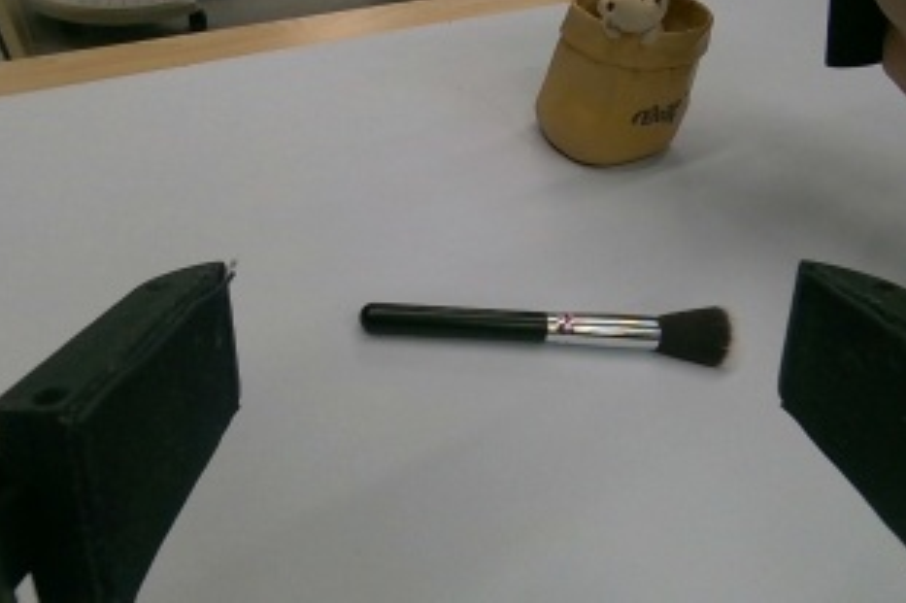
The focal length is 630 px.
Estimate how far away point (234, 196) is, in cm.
31.3
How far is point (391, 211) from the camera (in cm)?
31.4
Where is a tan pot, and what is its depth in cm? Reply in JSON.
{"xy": [616, 85], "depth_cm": 32.3}
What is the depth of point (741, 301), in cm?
28.4
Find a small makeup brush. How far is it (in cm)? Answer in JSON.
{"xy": [686, 333], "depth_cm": 25.1}
